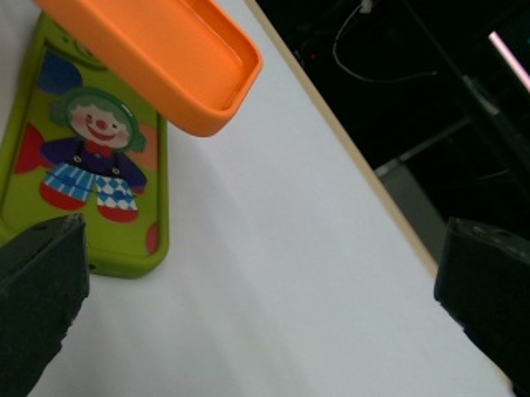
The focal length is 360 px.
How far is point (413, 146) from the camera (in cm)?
146.9
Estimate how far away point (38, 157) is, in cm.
15.0
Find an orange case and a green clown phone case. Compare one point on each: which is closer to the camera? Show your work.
Orange case: pixel (173, 45), depth: about 13.9 cm
Green clown phone case: pixel (80, 164), depth: about 16.1 cm
Compare the depths: 13.9 < 16.1
Closer to the camera: orange case
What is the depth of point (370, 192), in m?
0.379
